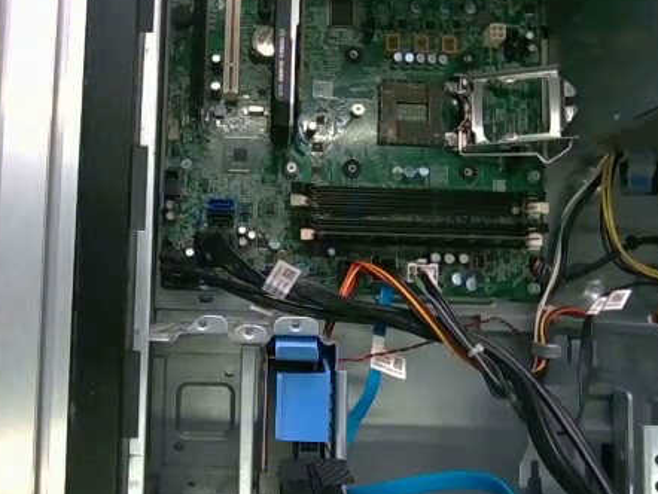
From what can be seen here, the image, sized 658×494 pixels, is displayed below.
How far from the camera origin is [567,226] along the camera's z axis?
0.392 meters

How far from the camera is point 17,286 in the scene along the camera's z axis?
0.366 meters

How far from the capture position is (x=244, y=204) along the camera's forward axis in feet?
1.215

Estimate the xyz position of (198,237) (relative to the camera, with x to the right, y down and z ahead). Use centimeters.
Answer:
(-7.5, -0.6, 33.3)

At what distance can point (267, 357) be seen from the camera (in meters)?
0.233

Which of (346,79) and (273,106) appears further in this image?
(346,79)

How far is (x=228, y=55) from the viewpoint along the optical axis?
1.193 feet

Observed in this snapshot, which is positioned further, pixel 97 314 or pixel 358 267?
pixel 358 267

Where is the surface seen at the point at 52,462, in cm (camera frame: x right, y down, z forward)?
(-17.7, 13.8, 35.8)

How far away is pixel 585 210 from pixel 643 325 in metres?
0.135

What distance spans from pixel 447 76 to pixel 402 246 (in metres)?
0.116

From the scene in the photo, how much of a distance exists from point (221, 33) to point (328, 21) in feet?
0.230

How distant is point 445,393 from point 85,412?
0.257m

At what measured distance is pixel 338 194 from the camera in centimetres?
37.1

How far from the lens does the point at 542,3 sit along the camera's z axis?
1.334ft

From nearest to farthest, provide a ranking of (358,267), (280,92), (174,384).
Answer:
(280,92), (358,267), (174,384)

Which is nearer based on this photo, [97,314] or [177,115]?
[97,314]

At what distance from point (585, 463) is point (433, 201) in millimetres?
170

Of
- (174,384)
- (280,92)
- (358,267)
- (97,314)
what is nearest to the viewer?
(97,314)

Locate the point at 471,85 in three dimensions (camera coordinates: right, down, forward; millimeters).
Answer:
(90, -104, 391)

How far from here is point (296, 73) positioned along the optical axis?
312 mm

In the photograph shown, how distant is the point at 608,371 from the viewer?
1.058 ft

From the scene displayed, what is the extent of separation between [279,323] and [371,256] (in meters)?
0.153
